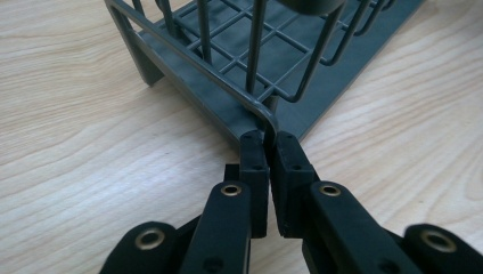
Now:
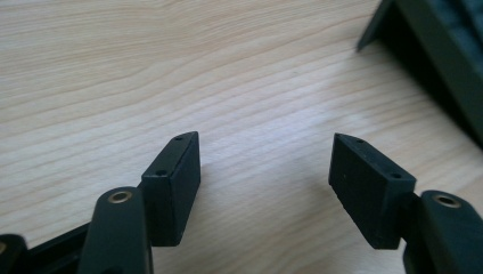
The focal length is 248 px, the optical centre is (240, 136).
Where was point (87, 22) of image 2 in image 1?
[15, 85]
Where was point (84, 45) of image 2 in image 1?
[13, 112]
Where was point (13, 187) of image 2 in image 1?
out of view
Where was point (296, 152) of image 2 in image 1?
hidden
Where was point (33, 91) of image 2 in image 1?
out of view
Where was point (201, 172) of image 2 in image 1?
hidden
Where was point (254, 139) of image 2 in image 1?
[187, 198]
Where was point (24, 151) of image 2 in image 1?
out of view
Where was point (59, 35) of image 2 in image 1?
out of view
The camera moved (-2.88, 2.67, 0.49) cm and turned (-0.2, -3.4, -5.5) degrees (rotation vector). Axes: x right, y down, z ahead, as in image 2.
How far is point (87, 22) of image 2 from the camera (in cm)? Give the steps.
In image 1: (15, 85)
Lens distortion: small
Corrected for the turn = (15, 85) rotated by (0.2, 3.4, 5.5) degrees = (46, 67)
Parallax in y = 67 − 22 = 45 px
Pixels from centre = 67 − 136 = -69 px
Depth = (focal length × move down − pixels from centre × move ahead) / parallax = (248 × 2.67 − (-69) × 0.49) / 45 = (662.16 − (-33.81)) / 45 = 695.97 / 45 = 15.5 cm
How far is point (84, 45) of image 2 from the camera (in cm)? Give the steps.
In image 1: (13, 112)
Lens distortion: small
Corrected for the turn = (13, 112) rotated by (0.2, 3.4, 5.5) degrees = (42, 92)
Parallax in y = 92 − 45 = 47 px
Pixels from centre = 92 − 136 = -44 px
Depth = (focal length × move down − pixels from centre × move ahead) / parallax = (248 × 2.67 − (-44) × 0.49) / 47 = (662.16 − (-21.56)) / 47 = 683.72 / 47 = 14.5 cm
